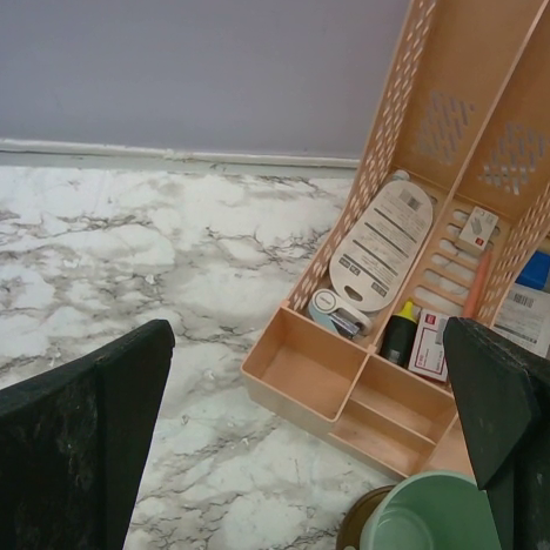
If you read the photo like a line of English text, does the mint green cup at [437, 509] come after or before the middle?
After.
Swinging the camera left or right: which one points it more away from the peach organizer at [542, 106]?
Left.
